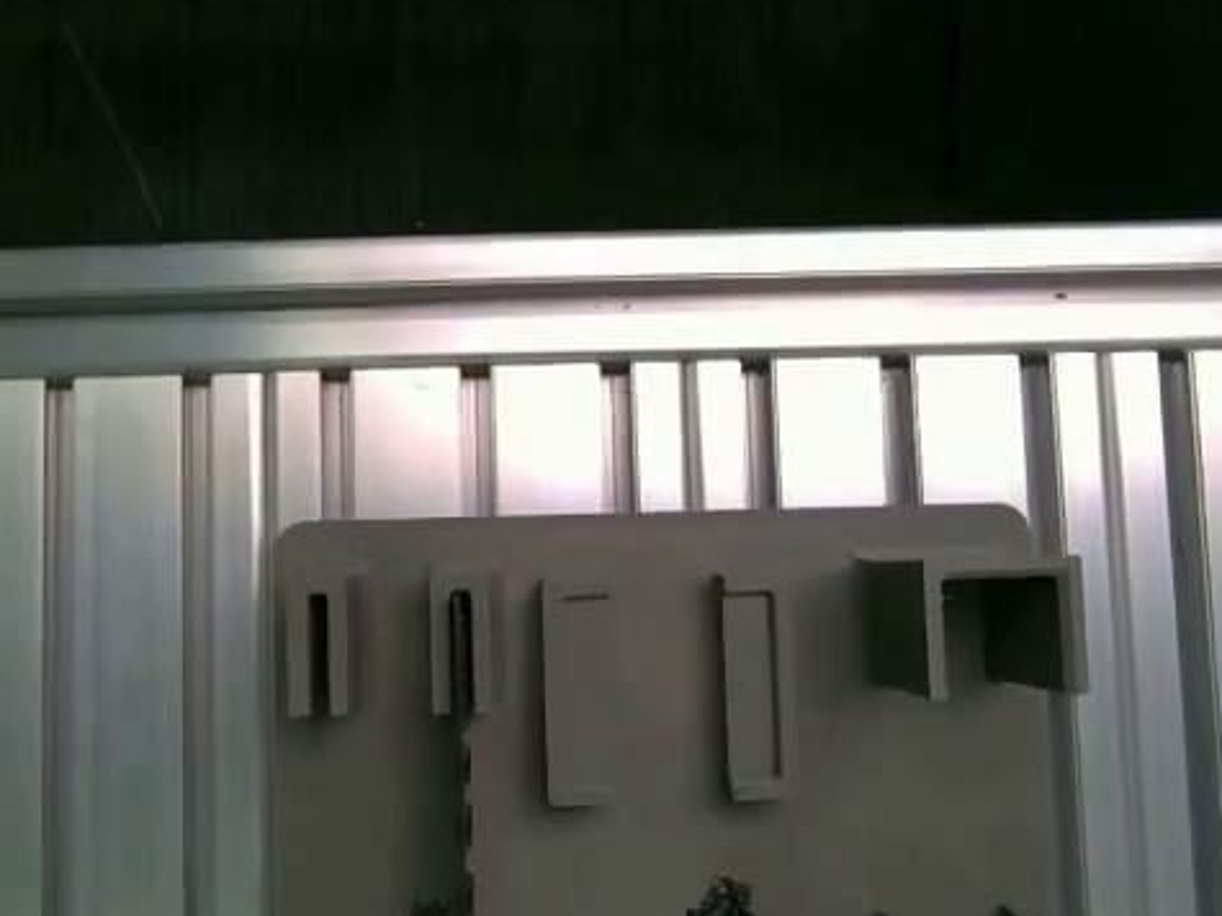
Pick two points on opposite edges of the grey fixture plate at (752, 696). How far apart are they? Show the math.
Actual size ≈ 21.1 cm
Edge pixels: (273, 813), (1053, 792)
Size in pixels = √((1053 - 273)² + (813 - 792)²) = 780 px
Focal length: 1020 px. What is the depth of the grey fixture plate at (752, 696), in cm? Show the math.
Distance = focal length × actual size / size in pixels = 1020 × 21.1 / 780 = 27.6 cm
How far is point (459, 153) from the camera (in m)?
1.061
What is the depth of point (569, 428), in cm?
28.6
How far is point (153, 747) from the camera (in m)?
0.280
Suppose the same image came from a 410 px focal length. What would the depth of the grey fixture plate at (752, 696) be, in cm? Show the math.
Distance = focal length × actual size / size in pixels = 410 × 21.1 / 780 = 11.1 cm
